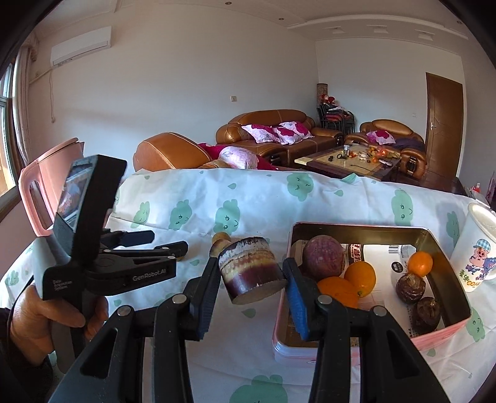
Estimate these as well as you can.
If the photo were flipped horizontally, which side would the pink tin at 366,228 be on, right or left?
left

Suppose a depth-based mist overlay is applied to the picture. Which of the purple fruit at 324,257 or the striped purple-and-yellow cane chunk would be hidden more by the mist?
the purple fruit

